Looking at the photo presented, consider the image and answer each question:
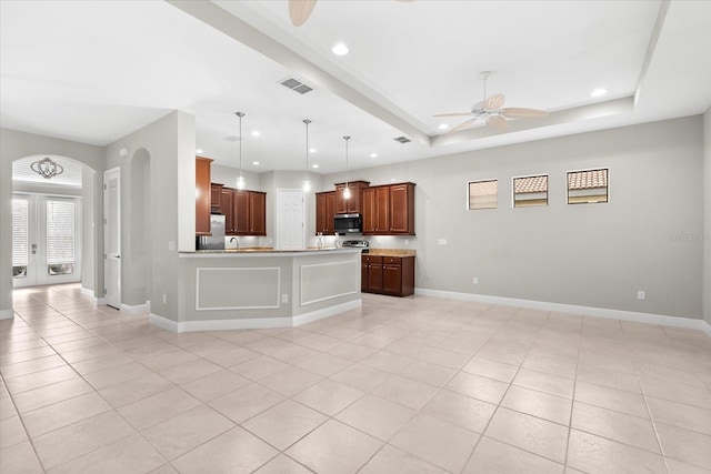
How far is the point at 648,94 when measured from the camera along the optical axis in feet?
12.9

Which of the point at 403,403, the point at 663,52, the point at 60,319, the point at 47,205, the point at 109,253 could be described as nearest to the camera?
the point at 403,403

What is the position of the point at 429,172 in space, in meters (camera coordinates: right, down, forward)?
(1.61, -1.41, 7.14)

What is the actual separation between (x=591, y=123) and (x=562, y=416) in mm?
4464

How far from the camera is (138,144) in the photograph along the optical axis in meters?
5.23

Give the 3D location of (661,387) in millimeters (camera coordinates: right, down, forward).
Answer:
(2632, 1299, 2811)

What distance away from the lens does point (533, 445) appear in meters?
2.03

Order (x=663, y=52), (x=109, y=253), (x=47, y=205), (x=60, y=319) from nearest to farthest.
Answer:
(x=663, y=52) → (x=60, y=319) → (x=109, y=253) → (x=47, y=205)

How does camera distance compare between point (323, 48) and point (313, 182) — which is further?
point (313, 182)

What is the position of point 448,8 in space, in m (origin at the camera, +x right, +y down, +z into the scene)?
(0.77, -1.91, 2.72)

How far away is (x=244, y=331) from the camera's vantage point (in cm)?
440

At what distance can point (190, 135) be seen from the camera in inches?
179

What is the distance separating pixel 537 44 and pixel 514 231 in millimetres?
3518

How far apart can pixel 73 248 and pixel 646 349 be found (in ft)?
40.9

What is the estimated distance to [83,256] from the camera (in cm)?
740

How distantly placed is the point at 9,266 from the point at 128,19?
5.00 m

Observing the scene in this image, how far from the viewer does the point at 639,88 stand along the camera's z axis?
3.92 m

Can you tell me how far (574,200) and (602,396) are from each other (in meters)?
3.81

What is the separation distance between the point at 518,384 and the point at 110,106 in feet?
18.7

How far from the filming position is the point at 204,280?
4.45 meters

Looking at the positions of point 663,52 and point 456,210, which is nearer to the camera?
point 663,52

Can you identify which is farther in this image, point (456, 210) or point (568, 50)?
point (456, 210)

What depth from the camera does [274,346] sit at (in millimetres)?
3785
